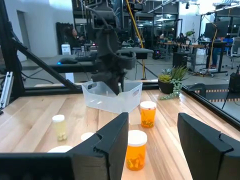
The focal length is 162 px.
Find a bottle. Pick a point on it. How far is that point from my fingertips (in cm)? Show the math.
Where the fingertips would meet: pixel (155, 118), depth ≈ 10.9 cm
Bottle: pixel (136, 149), depth ≈ 29.2 cm
Forward = object depth - fingertip depth = 29.2 - 10.9 = 18.3 cm
Right of the fingertips ≈ -1.6 cm
Down from the fingertips ≈ 8.7 cm
Total distance = √(forward² + right² + down²) = √(18.3² + (-1.6)² + 8.7²) = 20.3 cm
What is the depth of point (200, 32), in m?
4.686
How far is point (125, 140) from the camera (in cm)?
9.2
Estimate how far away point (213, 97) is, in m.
2.963
